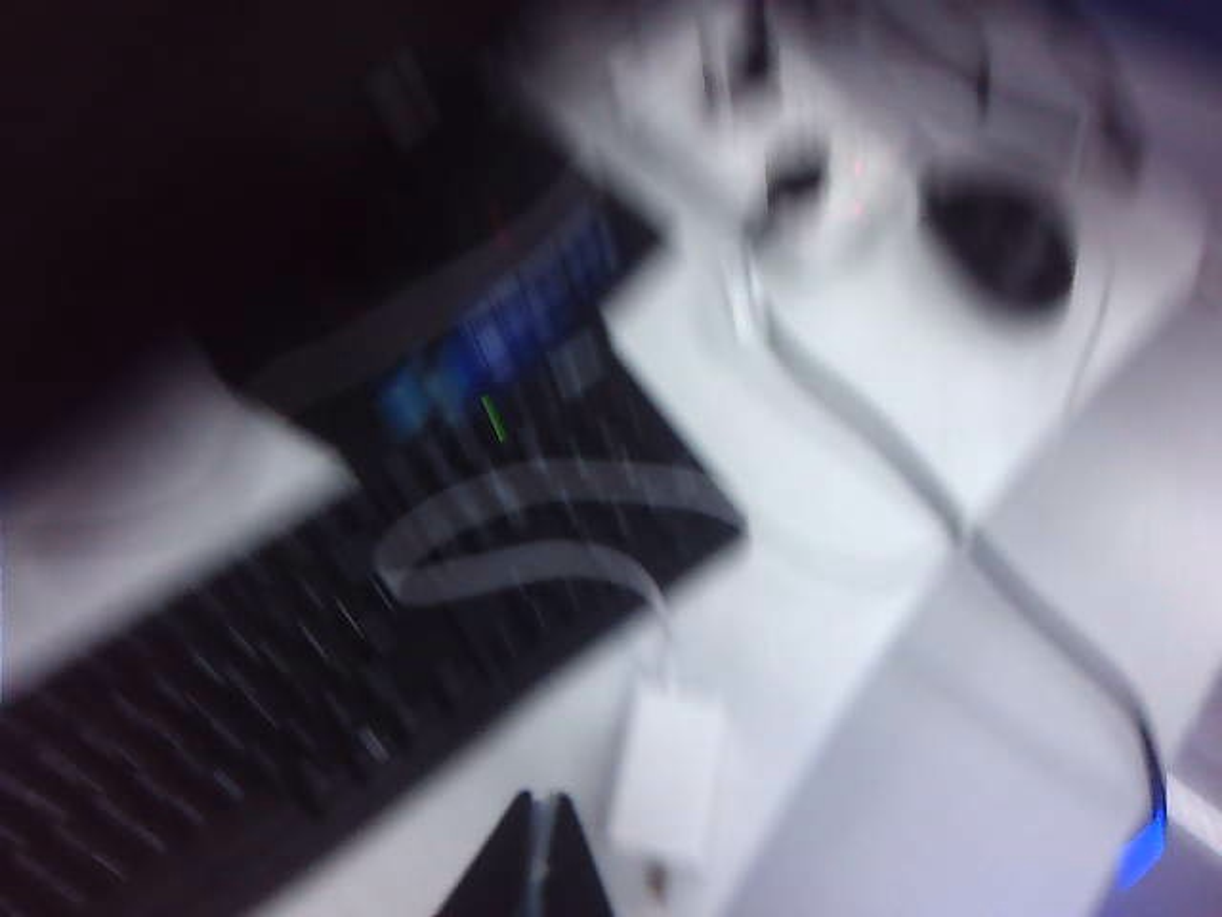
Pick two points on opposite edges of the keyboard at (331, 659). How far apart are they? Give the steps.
Physical size ~ 13.5 cm
Opposite edges: (254, 552), (417, 778)
Size in pixels = sqrt((417 - 254)**2 + (778 - 552)**2) = 279 px
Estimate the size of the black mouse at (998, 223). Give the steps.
Physical size ~ 7.4 cm
Opposite edges: (998, 176), (998, 302)
Size in pixels = 302 - 176 = 126 px
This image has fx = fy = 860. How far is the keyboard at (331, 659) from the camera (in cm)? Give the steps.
Distance = focal length * physical size / size in pixels = 860 * 13.5 / 279 = 41.6 cm
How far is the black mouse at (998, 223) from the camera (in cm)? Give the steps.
Distance = focal length * physical size / size in pixels = 860 * 7.4 / 126 = 50.5 cm
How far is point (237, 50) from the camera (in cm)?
40.8
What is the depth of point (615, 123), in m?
0.572
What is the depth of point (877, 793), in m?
0.406
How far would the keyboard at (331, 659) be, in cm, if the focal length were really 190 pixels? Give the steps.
Distance = focal length * physical size / size in pixels = 190 * 13.5 / 279 = 9.2 cm
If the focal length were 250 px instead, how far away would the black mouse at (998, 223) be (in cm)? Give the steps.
Distance = focal length * physical size / size in pixels = 250 * 7.4 / 126 = 14.7 cm
